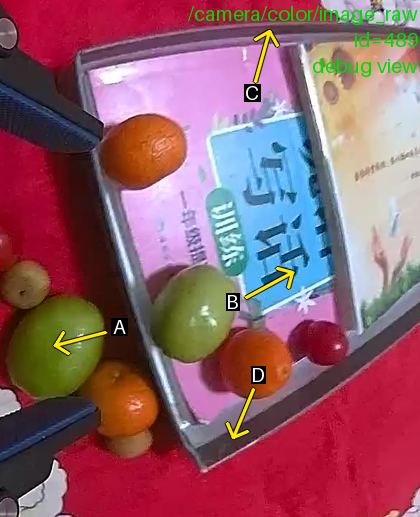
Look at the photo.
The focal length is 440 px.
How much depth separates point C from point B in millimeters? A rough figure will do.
Something like 55 mm.
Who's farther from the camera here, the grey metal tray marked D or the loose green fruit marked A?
The grey metal tray, I'd say.
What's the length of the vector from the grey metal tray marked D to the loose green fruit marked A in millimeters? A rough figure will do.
Close to 124 mm.
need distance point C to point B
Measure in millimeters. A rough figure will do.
Somewhere around 150 mm.
